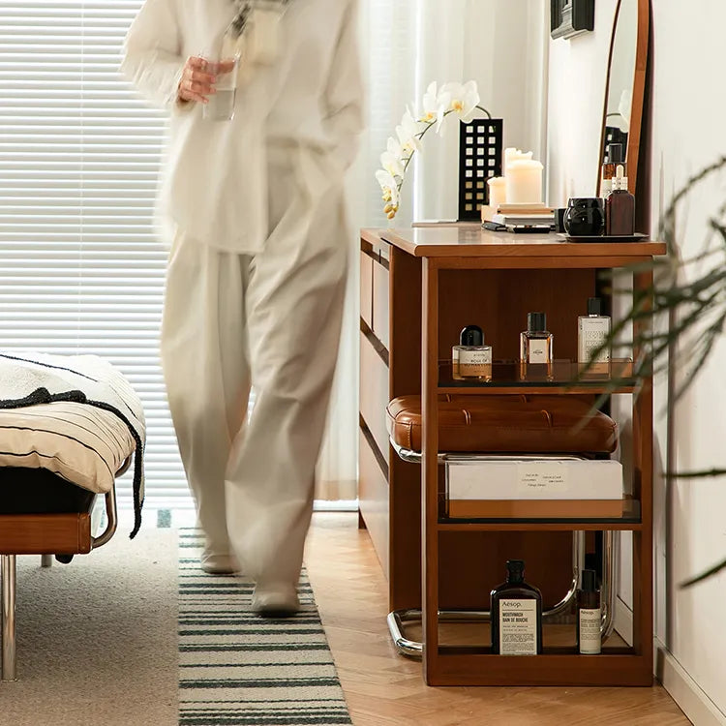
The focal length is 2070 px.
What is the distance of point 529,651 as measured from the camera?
3.87 meters

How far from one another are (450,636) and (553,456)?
0.58 m

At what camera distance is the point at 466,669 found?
385 cm

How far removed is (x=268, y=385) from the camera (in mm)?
4518

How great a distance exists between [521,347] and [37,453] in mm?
968

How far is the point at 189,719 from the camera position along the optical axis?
3.50m

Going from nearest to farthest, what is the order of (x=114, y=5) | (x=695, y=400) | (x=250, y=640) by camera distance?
(x=695, y=400) → (x=250, y=640) → (x=114, y=5)

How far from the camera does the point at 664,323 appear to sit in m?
3.84

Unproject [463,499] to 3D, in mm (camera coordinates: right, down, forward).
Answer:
(182, 248, 3775)

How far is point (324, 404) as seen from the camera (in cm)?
461

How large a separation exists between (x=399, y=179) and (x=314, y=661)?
206 centimetres

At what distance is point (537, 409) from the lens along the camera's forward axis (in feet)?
13.2

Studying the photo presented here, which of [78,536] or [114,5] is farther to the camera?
[114,5]

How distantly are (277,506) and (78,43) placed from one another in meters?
2.49

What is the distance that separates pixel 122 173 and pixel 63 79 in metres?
0.35

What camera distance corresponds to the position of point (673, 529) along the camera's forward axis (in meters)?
3.79

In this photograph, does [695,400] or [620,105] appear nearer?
[695,400]

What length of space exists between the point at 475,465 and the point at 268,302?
3.05 feet

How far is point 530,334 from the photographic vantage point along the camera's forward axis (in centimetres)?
387

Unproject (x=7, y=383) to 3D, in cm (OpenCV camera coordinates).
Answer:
(-72, 4, 422)

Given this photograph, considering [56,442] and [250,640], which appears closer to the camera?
[56,442]

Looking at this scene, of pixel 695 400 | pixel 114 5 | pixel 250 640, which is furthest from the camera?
pixel 114 5

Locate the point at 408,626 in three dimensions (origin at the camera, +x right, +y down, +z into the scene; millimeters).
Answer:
(97, 570, 4479)
